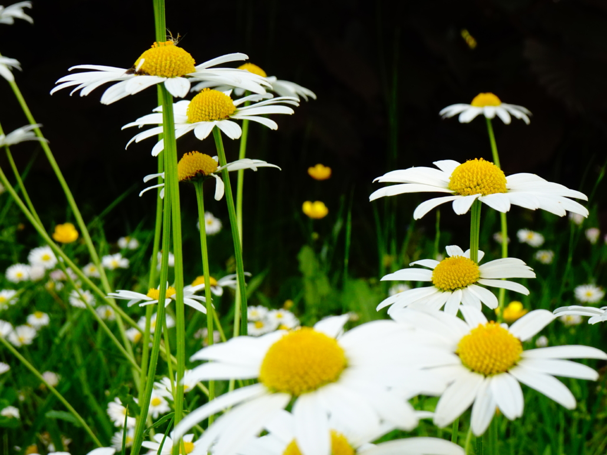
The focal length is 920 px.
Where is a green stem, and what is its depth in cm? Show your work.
Location: (236, 237)
Endpoints: (215, 126), (244, 334)
Apparent span = √((244 − 215)² + (334 − 126)²) = 210 px
Physical span ≈ 5.6 cm
Distance from the camera = focal length × physical span ÷ apparent span = 920 × 5.6 ÷ 210 = 24.5 cm
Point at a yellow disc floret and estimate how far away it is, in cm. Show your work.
Location: (302, 362)
Endpoints: (259, 374), (343, 351)
Apparent span = √((343 − 259)² + (374 − 351)²) = 87 px
Physical span ≈ 1.7 cm
Distance from the camera = focal length × physical span ÷ apparent span = 920 × 1.7 ÷ 87 = 18.0 cm
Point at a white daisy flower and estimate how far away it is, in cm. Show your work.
Location: (480, 187)
Endpoints: (376, 178), (587, 198)
Apparent span = √((587 − 376)² + (198 − 178)²) = 212 px
Physical span ≈ 5.6 cm
Distance from the camera = focal length × physical span ÷ apparent span = 920 × 5.6 ÷ 212 = 24.3 cm
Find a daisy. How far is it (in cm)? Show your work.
Location: (160, 72)
Endpoints: (56, 82), (263, 79)
Apparent span = √((263 − 56)² + (82 − 79)²) = 207 px
Physical span ≈ 5.1 cm
Distance from the camera = focal length × physical span ÷ apparent span = 920 × 5.1 ÷ 207 = 22.7 cm
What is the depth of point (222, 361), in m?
0.181
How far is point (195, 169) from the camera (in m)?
0.251
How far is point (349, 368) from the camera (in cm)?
18.2
